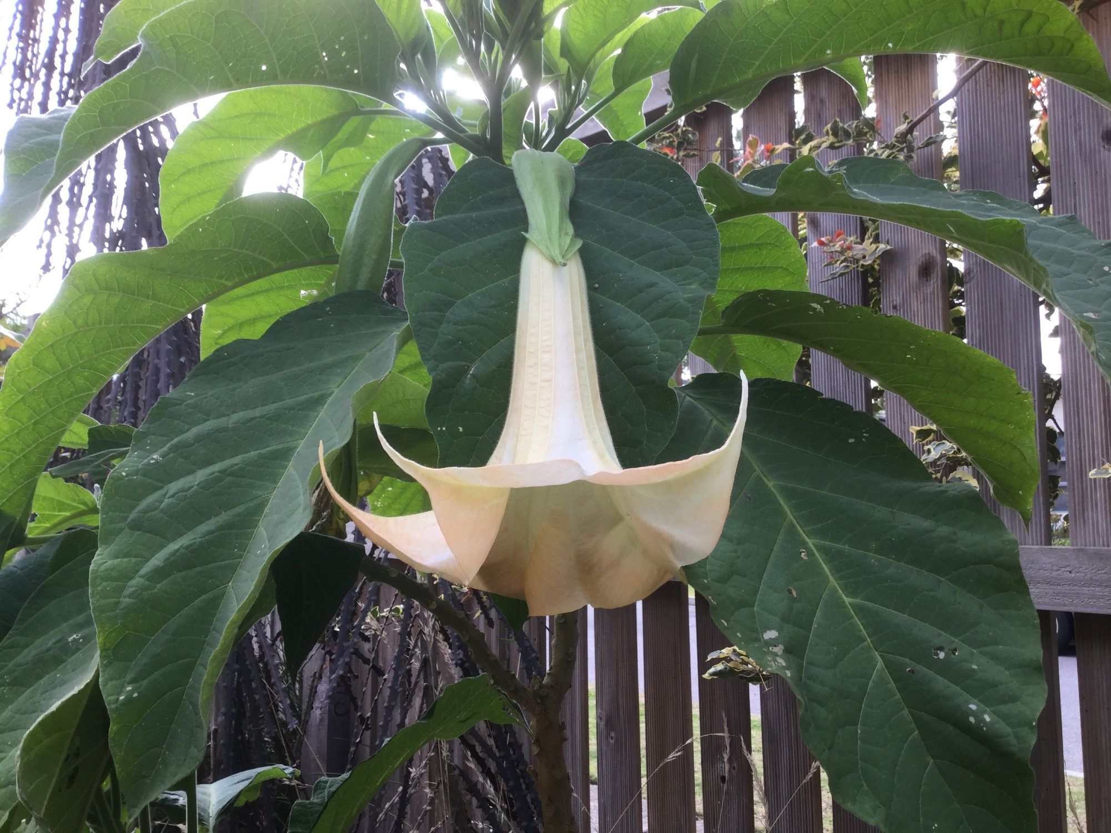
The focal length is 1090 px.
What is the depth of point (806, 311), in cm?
78.2
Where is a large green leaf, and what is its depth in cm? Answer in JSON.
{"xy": [216, 518], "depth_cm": 60.7}
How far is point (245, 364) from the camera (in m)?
0.68
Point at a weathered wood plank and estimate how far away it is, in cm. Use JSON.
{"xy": [912, 244], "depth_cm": 137.7}
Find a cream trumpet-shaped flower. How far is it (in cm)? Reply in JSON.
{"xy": [557, 457], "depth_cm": 53.7}
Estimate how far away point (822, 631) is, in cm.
66.2
